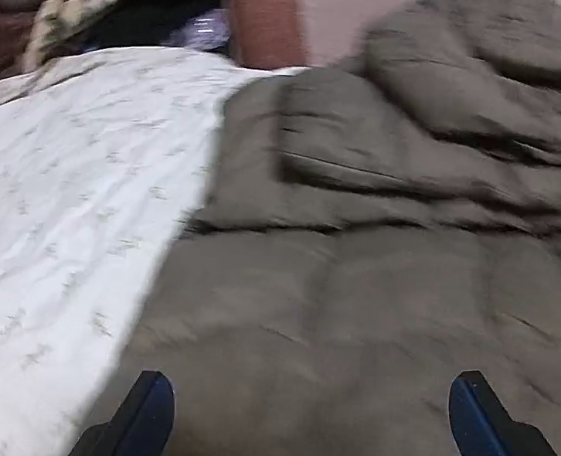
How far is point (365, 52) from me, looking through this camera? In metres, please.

approximately 0.309 m

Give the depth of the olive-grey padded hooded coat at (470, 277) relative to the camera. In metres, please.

approximately 0.243 m

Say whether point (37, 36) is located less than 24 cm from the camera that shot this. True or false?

false

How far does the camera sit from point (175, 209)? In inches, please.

approximately 14.7 in

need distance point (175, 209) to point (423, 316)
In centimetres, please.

approximately 22.2 cm

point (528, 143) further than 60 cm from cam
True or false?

false

